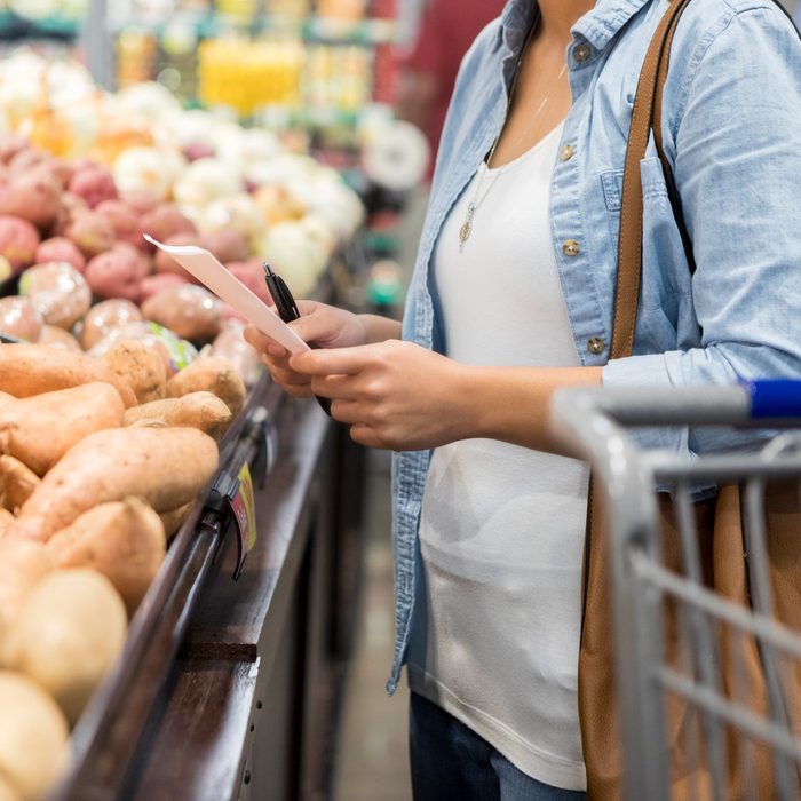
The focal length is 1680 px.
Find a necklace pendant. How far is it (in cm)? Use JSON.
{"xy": [466, 228], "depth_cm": 138.1}
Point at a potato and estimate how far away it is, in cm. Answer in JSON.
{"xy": [120, 476], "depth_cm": 114.2}
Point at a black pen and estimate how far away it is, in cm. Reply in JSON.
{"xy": [287, 311], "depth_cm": 135.4}
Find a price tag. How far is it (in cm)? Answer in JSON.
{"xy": [245, 510], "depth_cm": 132.5}
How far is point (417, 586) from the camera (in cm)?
144.7
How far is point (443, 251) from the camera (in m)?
1.421
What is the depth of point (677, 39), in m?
1.228
